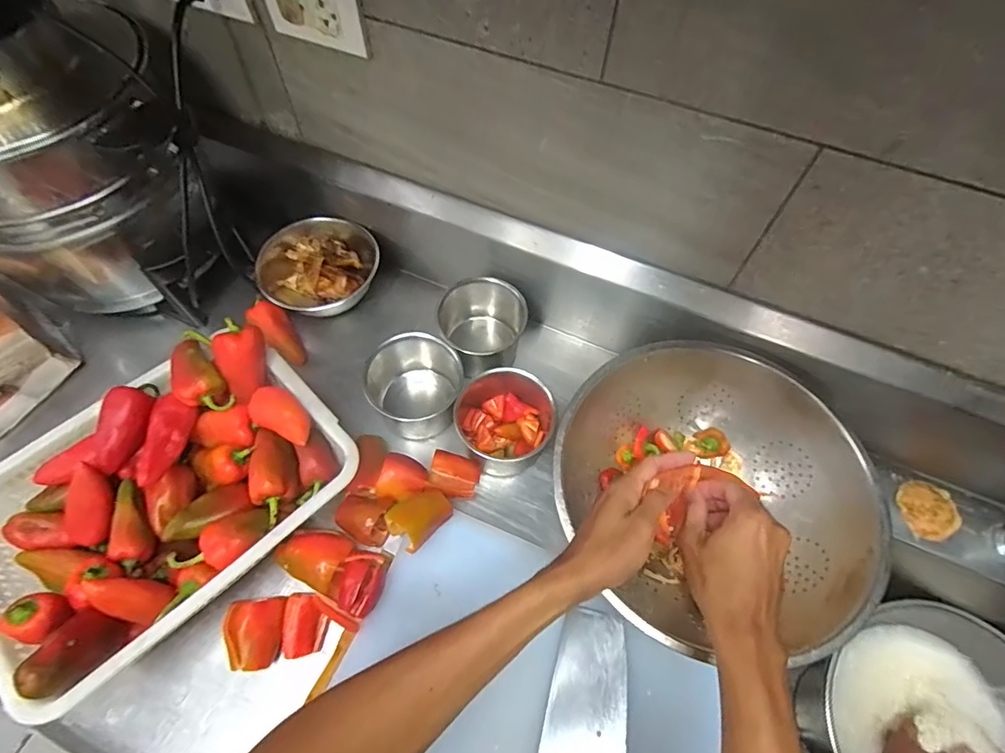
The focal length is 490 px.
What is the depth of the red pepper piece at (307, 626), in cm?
52.6
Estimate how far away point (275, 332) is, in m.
0.672
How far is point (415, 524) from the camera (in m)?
0.532
